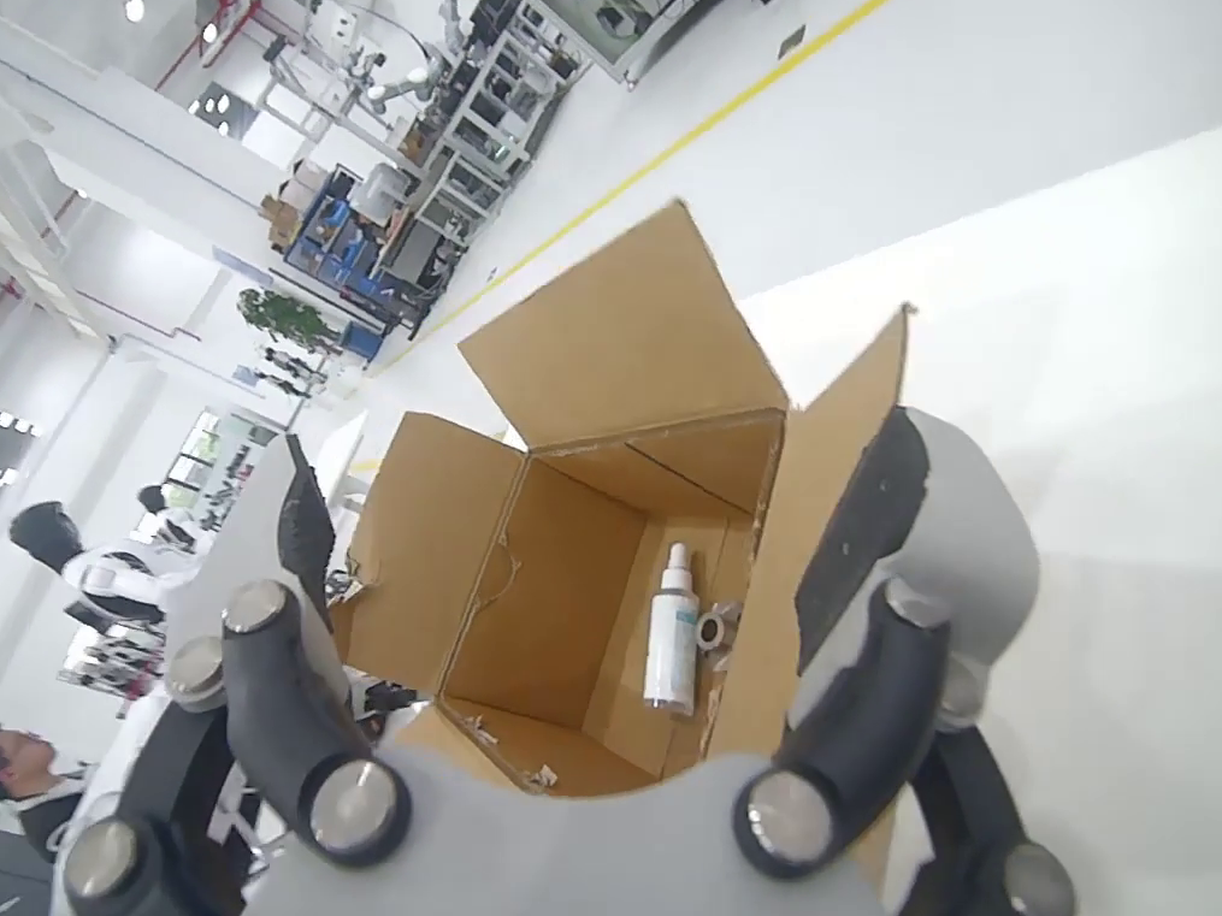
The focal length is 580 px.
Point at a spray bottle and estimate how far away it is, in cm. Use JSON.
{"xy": [671, 634], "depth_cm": 47.5}
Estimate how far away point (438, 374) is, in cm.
426.8
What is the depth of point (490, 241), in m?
4.891
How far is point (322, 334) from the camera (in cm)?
697.7
